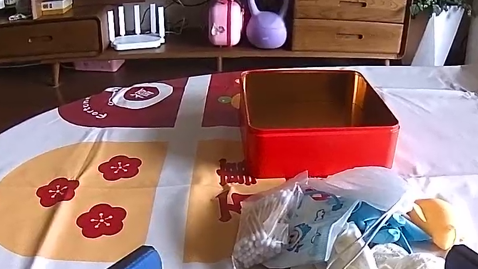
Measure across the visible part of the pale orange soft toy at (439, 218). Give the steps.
Physical span ~ 3.6 cm
Edge pixels: (426, 232), (451, 206)
Apparent span = sqrt((451 - 426)**2 + (232 - 206)**2) = 36 px
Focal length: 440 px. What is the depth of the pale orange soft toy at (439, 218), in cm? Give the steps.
Distance from the camera = focal length * physical span / apparent span = 440 * 3.6 / 36 = 44.0 cm
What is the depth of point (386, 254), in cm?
36.8
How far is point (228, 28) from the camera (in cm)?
183.2
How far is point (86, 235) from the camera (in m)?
0.397
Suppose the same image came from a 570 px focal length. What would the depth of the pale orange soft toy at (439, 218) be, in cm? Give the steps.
Distance from the camera = focal length * physical span / apparent span = 570 * 3.6 / 36 = 57.0 cm
